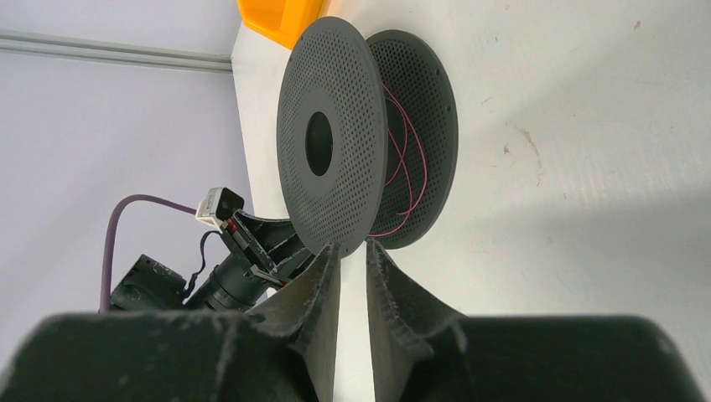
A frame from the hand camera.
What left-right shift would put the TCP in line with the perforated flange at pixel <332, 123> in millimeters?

14 millimeters left

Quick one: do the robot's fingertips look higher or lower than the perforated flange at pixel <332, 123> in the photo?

lower

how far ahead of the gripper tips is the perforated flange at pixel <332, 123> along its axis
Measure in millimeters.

146 millimeters

